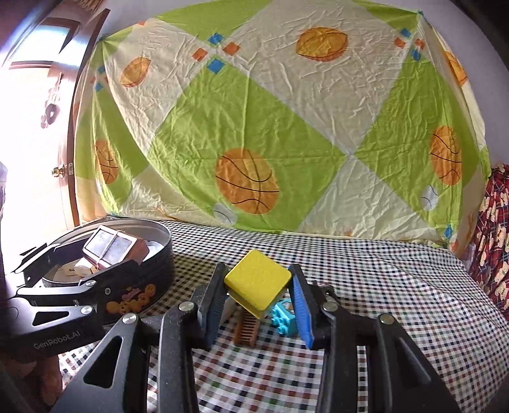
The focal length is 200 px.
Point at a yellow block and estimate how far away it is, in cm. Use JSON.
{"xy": [258, 287], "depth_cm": 10.0}
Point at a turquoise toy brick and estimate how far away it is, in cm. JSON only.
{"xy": [283, 316], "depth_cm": 19.3}
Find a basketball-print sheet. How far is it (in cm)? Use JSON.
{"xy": [270, 127], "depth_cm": 40.3}
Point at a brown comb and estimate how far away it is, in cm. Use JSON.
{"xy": [247, 330], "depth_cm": 18.8}
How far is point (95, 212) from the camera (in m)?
0.61
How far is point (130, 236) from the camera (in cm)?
14.1
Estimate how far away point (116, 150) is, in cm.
49.8
